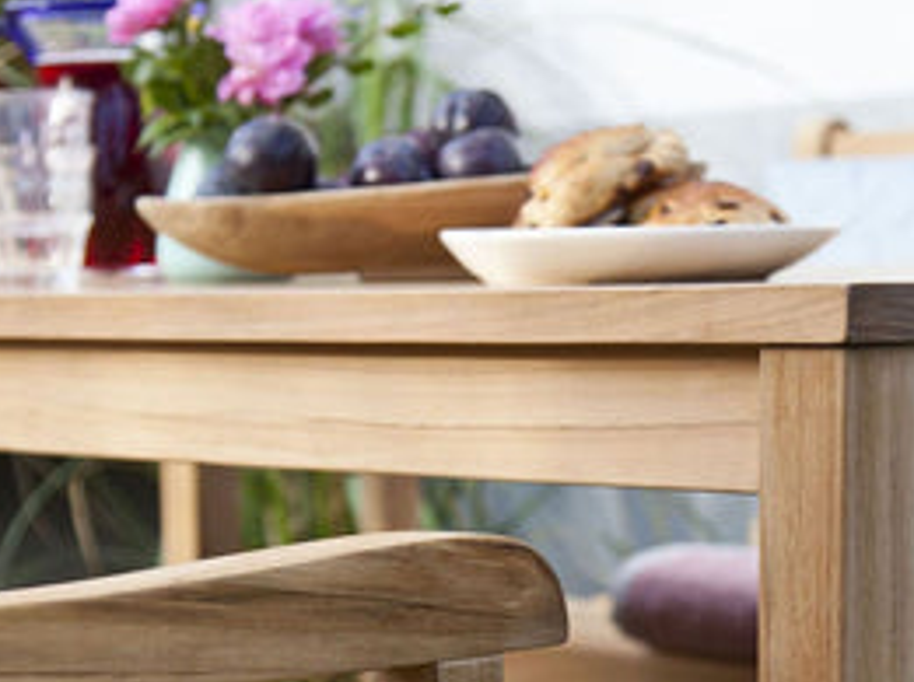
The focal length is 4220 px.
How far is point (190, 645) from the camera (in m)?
2.022
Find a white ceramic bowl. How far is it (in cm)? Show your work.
Location: (628, 253)
Edges: (453, 257), (835, 232)
Span in the image = √((835 − 453)² + (257 − 232)²) = 383 px
Physical span ≈ 23.2 cm
Distance = focal length × physical span / span in the image = 4220 × 23.2 / 383 = 255.6 cm
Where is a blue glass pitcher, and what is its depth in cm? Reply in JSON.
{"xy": [113, 106], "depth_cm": 341.9}
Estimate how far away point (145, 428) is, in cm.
277.4
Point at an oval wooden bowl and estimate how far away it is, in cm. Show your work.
Location: (341, 225)
Edges: (155, 229), (516, 211)
Span in the image = √((516 − 155)² + (229 − 211)²) = 361 px
Physical span ≈ 25.6 cm
Distance = focal length × physical span / span in the image = 4220 × 25.6 / 361 = 299.3 cm
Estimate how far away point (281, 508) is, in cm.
439.7
